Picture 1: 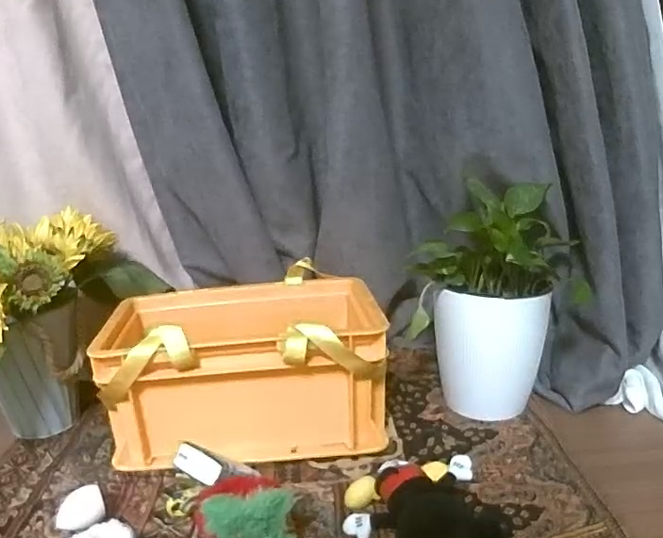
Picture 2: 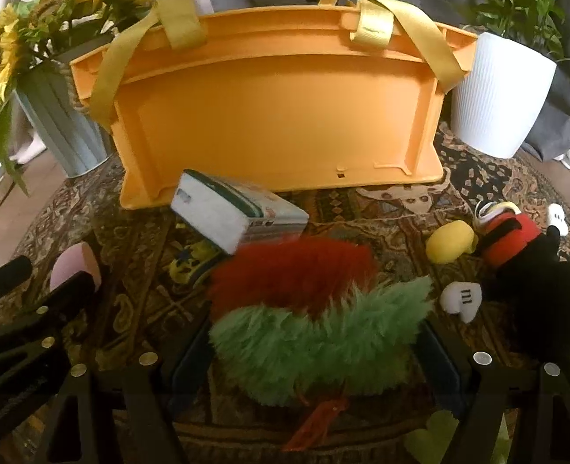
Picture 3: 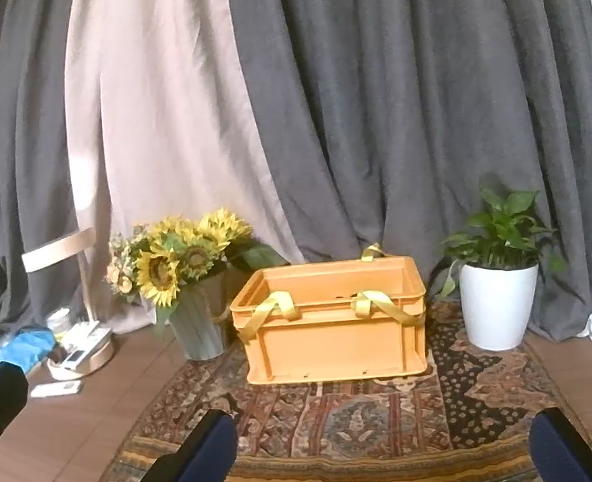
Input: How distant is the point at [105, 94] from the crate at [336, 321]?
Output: 71.7 cm
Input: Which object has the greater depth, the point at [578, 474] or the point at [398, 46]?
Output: the point at [398, 46]
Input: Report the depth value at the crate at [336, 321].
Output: 56.0 cm
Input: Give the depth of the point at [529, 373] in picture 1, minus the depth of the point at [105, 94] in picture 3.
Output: -14.0 cm
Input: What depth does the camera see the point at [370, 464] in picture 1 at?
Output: 56.5 cm
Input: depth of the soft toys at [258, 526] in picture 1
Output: 41.2 cm
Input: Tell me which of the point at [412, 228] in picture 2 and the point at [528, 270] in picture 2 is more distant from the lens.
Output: the point at [412, 228] in picture 2
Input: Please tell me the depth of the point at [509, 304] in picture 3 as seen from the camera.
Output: 55.5 cm
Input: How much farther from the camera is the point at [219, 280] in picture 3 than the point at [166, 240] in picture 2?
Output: 51.9 cm
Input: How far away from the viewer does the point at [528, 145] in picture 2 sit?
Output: 27.9 cm
